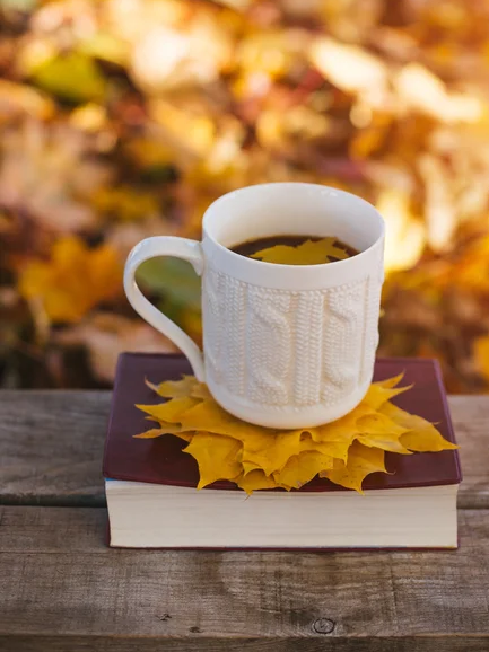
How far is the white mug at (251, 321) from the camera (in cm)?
60.6
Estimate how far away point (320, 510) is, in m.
0.618
